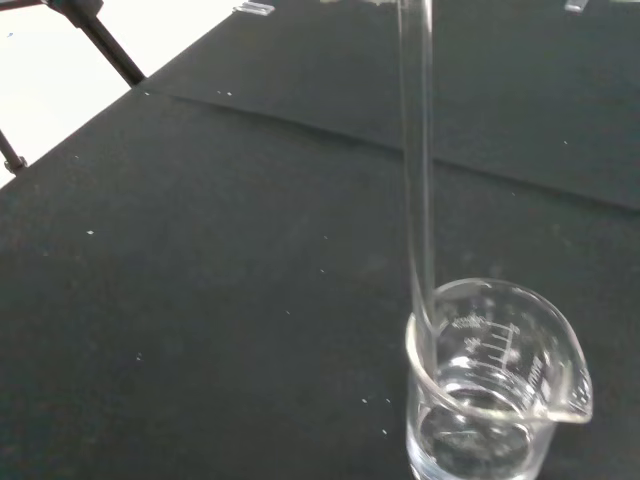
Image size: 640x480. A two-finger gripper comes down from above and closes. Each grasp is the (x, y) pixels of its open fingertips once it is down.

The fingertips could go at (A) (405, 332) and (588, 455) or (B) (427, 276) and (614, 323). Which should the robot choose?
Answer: A

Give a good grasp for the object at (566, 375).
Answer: [[389, 356], [602, 413]]

